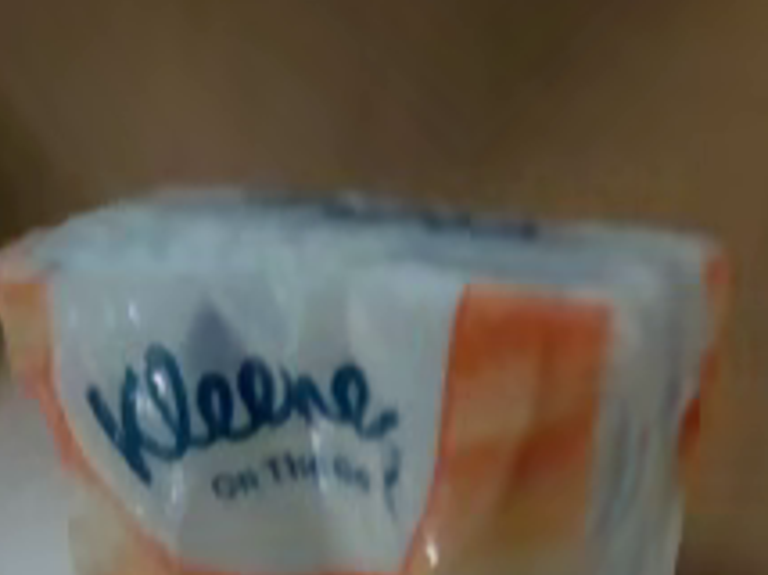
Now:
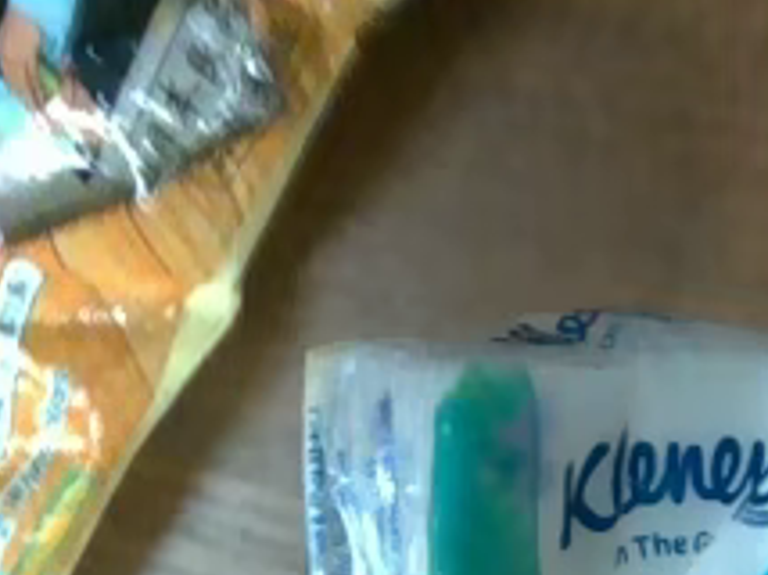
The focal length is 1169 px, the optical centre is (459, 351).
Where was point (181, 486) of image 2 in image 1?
out of view
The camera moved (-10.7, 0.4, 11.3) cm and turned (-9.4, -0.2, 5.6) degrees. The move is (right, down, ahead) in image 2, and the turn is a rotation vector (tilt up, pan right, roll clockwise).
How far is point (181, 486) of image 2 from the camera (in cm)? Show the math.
Match in image 1: out of view, so can't triangulate
Depth by eye ~ 19.8 cm
